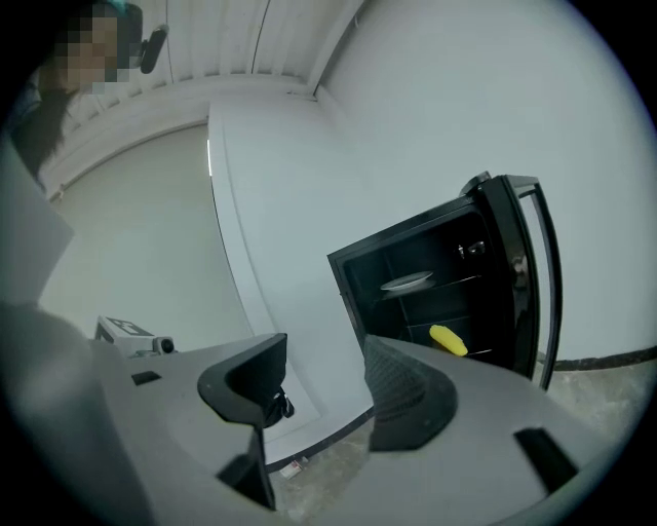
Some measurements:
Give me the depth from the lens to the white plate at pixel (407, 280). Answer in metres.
Its depth is about 0.469 m.

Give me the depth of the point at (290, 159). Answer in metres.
Its depth is about 0.892 m.

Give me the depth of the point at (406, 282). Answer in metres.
Its depth is about 0.469 m.

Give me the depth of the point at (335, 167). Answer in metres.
Its depth is about 1.030 m.

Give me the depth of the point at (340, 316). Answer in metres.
Its depth is about 0.832 m.

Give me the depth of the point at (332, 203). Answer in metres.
Its depth is about 0.953 m.

